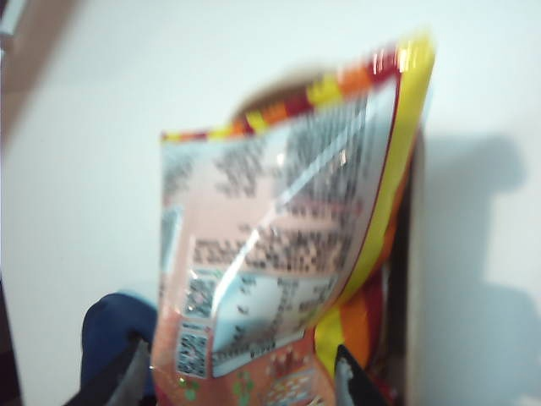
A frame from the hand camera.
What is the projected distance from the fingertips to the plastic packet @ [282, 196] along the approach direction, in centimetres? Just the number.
5
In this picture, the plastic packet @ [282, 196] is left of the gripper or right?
right
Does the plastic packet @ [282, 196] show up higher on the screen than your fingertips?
yes
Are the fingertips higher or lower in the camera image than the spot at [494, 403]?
higher
